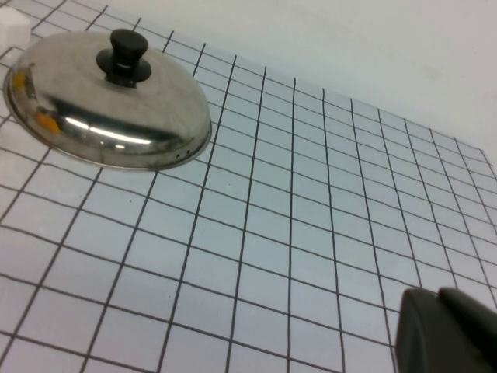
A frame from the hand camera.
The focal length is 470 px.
**Question:** If a wiper moved rightward across the whole photo, which would it pass later, the lid or the white cube near [14, 23]?
**Answer:** the lid

**Question:** Which side should I shove the white cube near [14, 23] from, left or right, so it slides out of the frame across the more distant side edge?
**Answer:** left

**Question:** Sorting by position in the frame with the highest in the image listed first, which of the lid or the white cube near [14, 23] comes first?
**Answer:** the white cube

